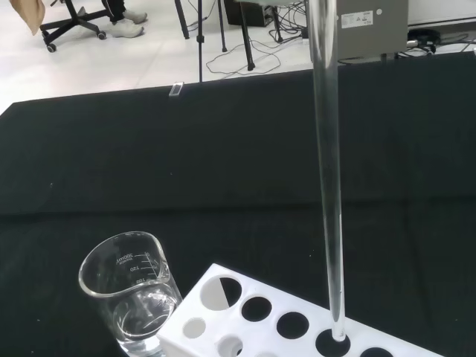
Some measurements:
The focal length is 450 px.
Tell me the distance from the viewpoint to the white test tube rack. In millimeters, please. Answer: Roughly 322 millimeters
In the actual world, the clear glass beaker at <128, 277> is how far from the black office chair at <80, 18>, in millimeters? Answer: Roughly 3761 millimeters
